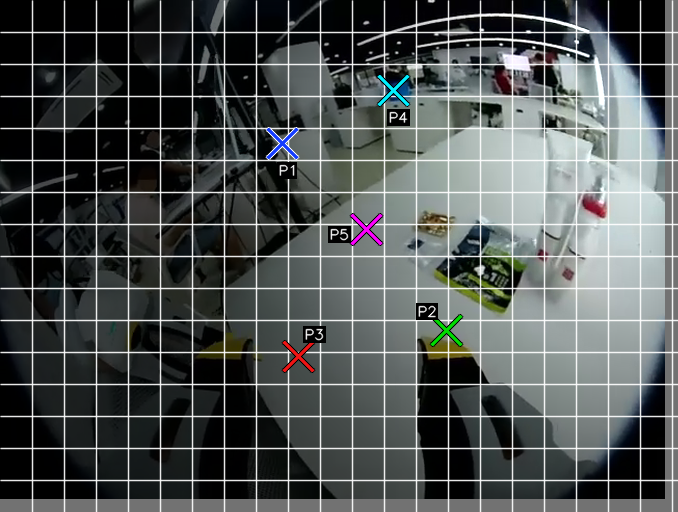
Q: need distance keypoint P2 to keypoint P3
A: 18.2 centimeters
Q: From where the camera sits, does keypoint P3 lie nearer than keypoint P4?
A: yes
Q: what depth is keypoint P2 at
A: 21.5 centimeters
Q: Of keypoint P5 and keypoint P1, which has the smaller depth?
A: keypoint P5
